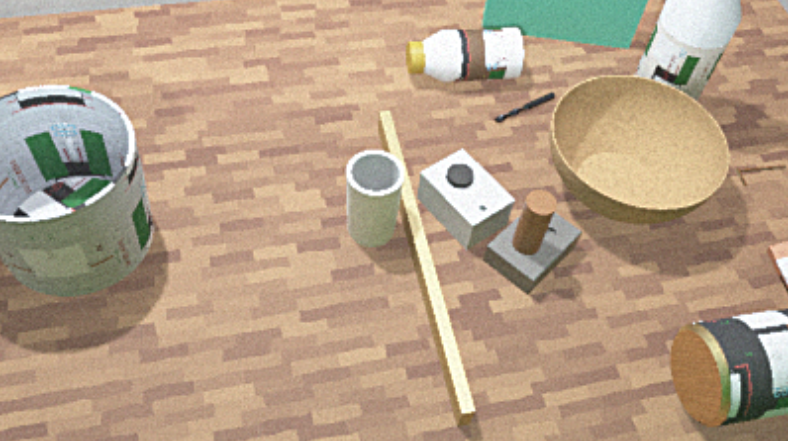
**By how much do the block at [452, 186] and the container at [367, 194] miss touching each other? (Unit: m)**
0.030

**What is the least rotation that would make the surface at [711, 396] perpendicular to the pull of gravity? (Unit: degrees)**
89

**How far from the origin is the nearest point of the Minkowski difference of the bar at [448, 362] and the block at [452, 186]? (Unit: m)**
0.008

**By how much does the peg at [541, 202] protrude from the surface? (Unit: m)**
0.054

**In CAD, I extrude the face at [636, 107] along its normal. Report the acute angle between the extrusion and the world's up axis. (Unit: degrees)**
62

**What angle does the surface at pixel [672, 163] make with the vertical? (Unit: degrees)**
44

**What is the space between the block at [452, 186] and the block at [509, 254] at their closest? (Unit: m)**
0.008

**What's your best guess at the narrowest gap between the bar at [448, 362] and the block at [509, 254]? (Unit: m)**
0.048

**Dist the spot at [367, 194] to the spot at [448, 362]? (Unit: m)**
0.137

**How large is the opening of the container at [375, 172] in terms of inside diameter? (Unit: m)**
0.037

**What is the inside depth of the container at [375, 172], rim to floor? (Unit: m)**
0.068

